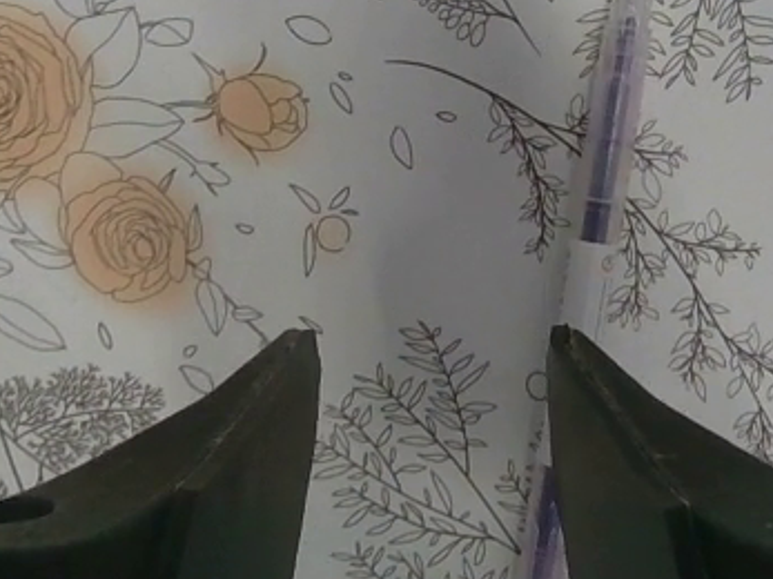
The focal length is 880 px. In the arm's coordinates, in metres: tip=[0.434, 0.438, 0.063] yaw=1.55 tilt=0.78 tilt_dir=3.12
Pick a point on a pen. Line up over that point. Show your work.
Pen: at (613, 96)
Where the gripper would land: (434, 307)
Offset right in the image ≈ 0.037 m
Offset up in the image ≈ 0.045 m
Image right, in the arm's axes = (cos(yaw), sin(yaw)) = (cos(1.55), sin(1.55)) = (0.021, 1.000)
Image up, in the arm's axes = (-sin(yaw), cos(yaw)) = (-1.000, 0.021)
Move = offset right · image right + offset up · image up = 0.037 · (0.021, 1.000) + 0.045 · (-1.000, 0.021) = (-0.044, 0.038) m
Goal = tip + move = (0.434, 0.438) + (-0.044, 0.038) = (0.390, 0.476) m
Length of the move = √((-0.044)² + 0.038²) = 0.058 m
Lined up before moving (within 0.02 m)? 0.058 ≥ 0.02, so no
